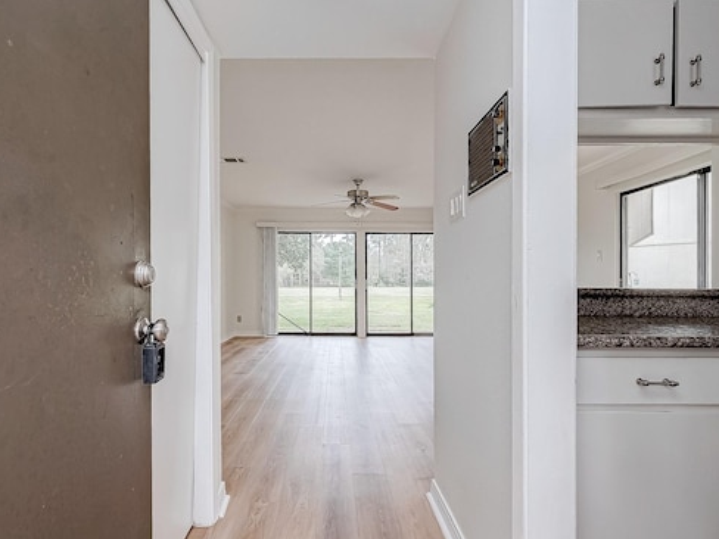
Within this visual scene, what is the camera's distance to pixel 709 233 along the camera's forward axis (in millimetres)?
2221

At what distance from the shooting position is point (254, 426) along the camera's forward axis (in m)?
3.34

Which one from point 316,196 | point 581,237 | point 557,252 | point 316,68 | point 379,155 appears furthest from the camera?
point 316,196

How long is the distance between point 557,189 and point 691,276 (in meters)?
1.39

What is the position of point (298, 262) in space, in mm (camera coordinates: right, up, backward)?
(-1134, 113, -8838)

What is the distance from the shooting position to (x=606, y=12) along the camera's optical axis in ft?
5.98

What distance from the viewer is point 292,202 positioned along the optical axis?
319 inches

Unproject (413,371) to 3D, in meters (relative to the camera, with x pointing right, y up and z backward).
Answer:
(0.60, -1.16, -5.44)

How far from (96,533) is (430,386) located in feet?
13.3

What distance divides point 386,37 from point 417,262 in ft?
22.5

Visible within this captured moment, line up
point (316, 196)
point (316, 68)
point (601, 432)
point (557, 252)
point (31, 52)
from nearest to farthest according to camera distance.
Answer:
point (31, 52)
point (557, 252)
point (601, 432)
point (316, 68)
point (316, 196)

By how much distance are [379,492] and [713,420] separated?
4.73 ft

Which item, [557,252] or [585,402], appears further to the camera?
[585,402]

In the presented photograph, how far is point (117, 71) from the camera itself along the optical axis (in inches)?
36.6

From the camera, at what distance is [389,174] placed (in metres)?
6.09

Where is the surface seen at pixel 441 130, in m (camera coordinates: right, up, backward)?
(0.37, 0.63, -2.24)

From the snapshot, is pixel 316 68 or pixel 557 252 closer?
pixel 557 252

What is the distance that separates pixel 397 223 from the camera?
8711 millimetres

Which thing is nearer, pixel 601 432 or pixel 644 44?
pixel 601 432

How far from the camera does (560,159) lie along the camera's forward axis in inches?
48.1

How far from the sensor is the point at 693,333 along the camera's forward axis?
4.99ft

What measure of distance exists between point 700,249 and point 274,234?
23.3 ft

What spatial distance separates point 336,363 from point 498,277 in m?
4.77
